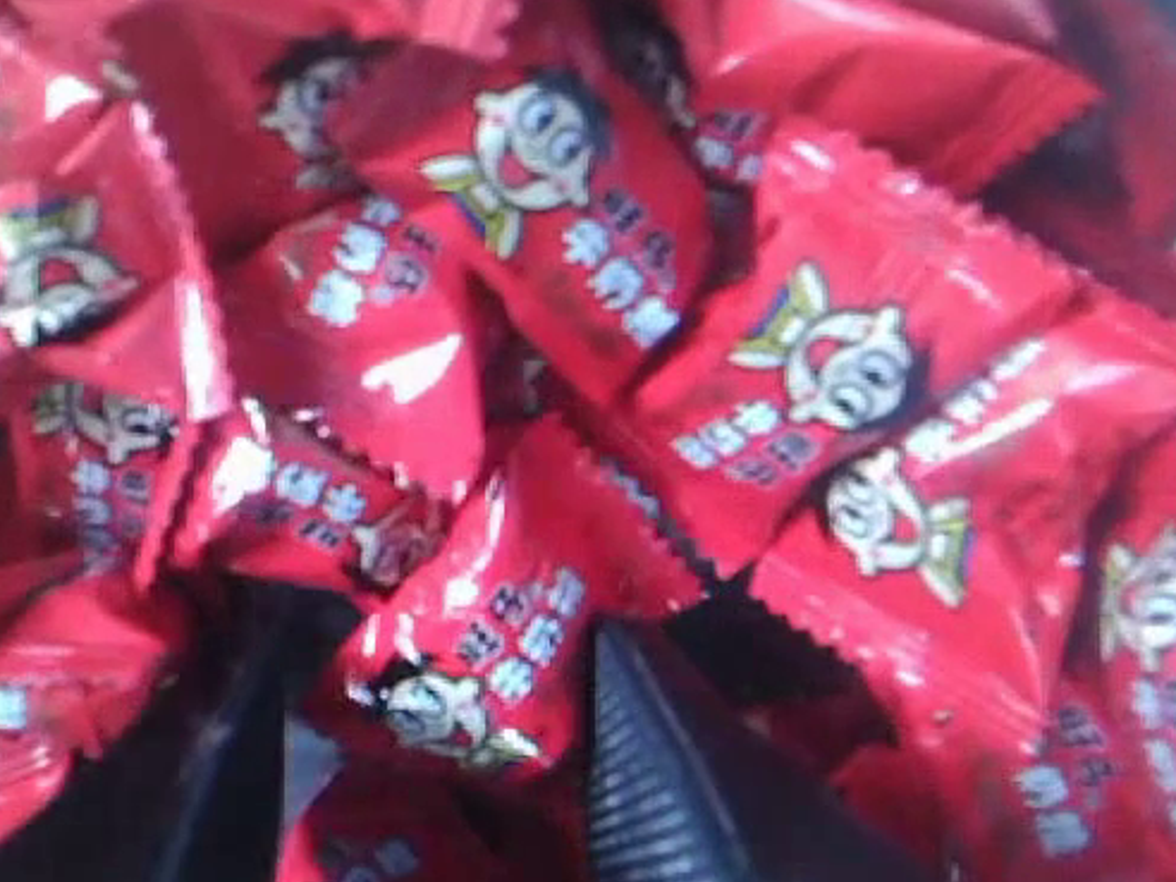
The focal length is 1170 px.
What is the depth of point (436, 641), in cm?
11.0
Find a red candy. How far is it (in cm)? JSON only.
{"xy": [885, 292], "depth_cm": 10.1}
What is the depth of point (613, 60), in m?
0.106
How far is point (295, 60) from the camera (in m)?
0.094
